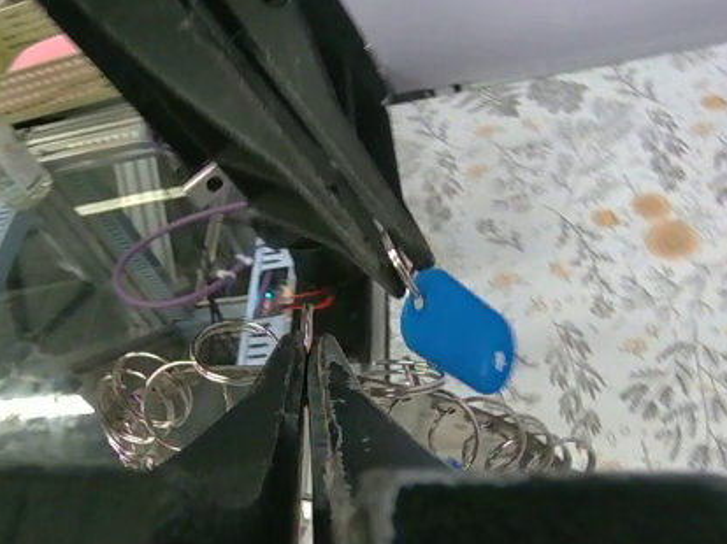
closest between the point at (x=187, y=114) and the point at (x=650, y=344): the point at (x=187, y=114)
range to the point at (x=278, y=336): 60.2 cm
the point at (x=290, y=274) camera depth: 64.8 cm
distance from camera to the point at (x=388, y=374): 55.4 cm
